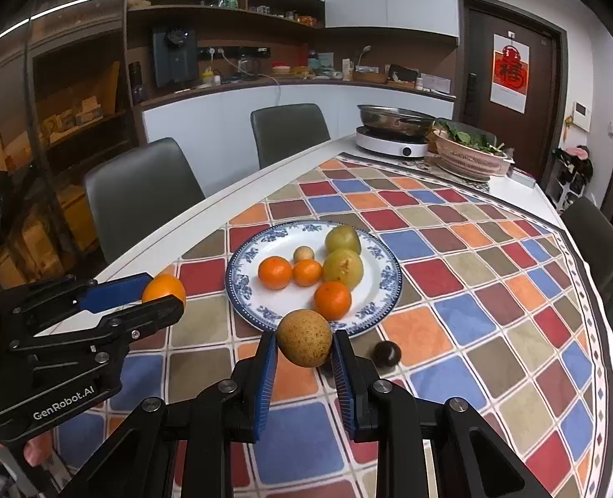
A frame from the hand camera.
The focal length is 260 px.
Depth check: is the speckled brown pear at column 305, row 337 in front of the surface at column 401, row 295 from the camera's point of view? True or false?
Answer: true
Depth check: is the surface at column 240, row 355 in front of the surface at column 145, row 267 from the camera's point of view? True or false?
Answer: true
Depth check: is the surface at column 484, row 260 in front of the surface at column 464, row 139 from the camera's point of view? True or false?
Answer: true
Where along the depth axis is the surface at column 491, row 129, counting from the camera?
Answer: approx. 1.614 meters
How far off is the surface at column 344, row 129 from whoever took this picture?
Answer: approx. 1.914 meters
